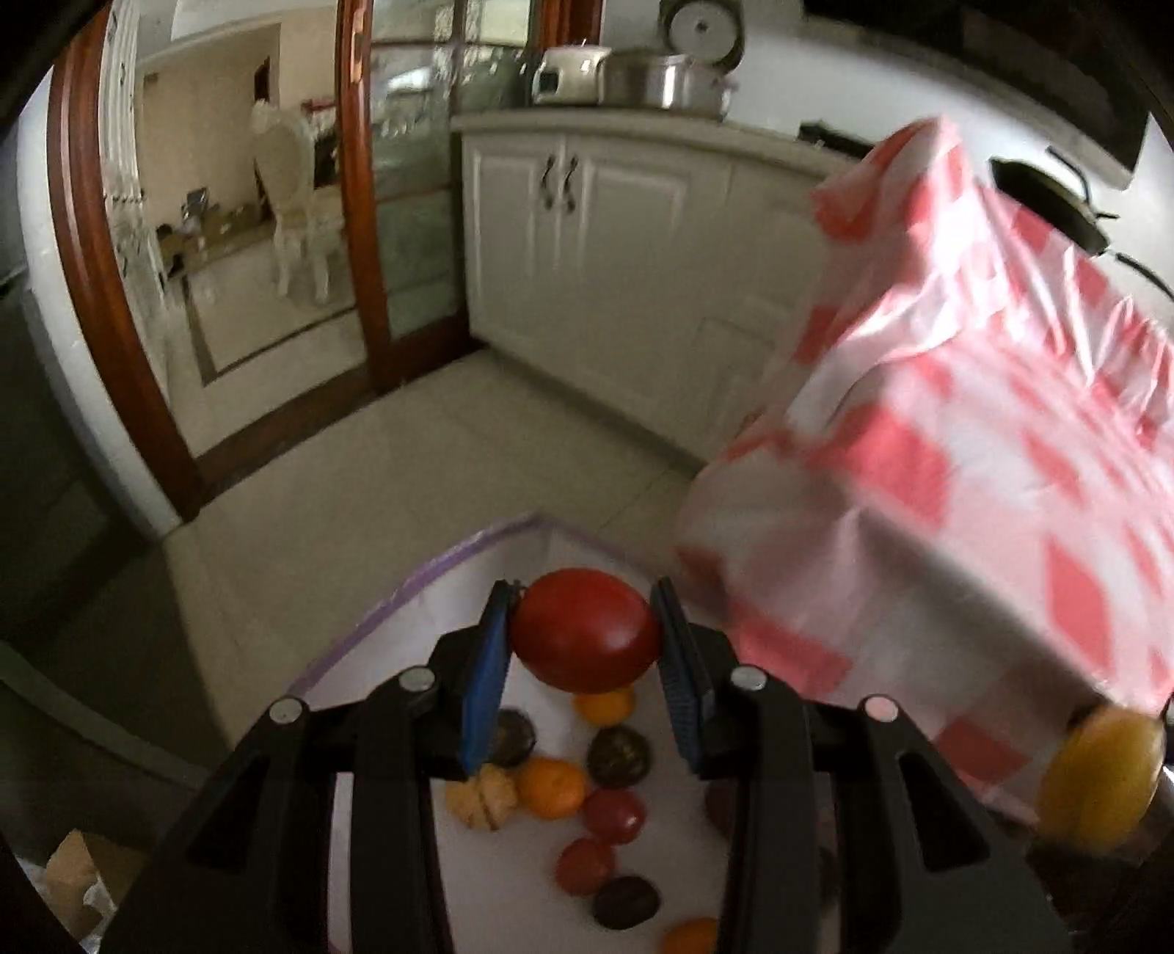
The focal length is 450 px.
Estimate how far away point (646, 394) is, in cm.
101.5
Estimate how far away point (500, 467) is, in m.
1.104
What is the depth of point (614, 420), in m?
1.250
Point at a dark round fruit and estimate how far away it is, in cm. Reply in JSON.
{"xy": [621, 753], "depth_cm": 24.2}
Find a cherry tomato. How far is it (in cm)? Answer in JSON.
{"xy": [585, 630], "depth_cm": 10.0}
